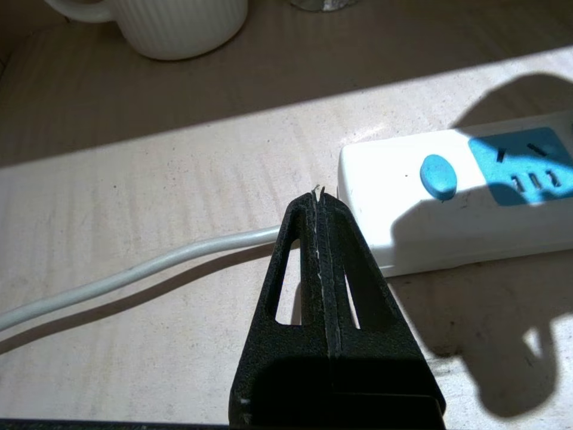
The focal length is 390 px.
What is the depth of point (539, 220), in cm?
13.1
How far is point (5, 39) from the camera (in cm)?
30.0
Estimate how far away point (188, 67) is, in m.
0.257
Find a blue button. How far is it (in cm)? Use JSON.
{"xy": [437, 177], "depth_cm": 13.7}
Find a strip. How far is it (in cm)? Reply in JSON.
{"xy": [437, 227], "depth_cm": 13.2}
